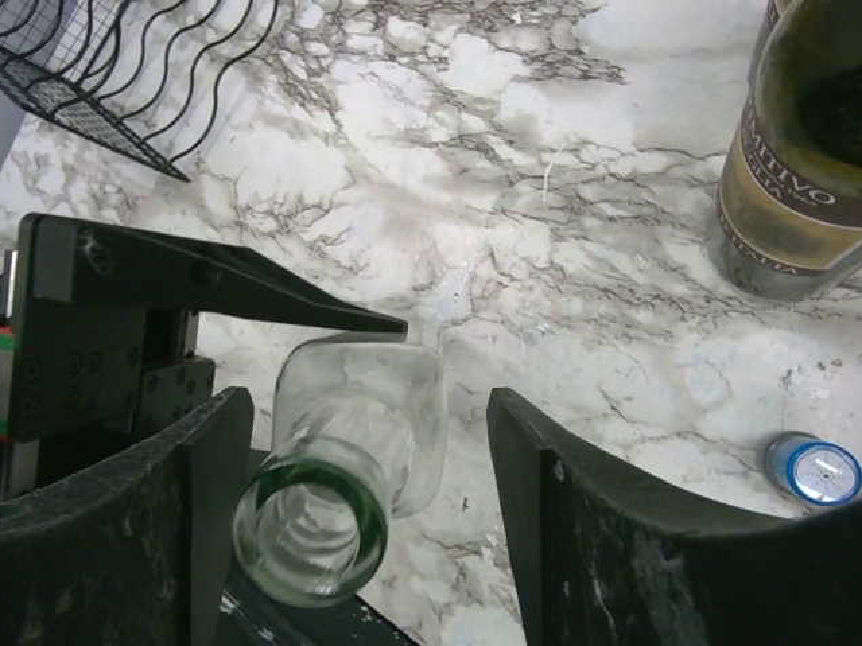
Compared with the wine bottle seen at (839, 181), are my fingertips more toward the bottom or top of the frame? bottom
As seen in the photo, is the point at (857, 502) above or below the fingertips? below
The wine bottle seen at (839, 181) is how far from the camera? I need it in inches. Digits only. 6.5
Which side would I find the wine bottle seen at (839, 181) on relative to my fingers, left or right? right
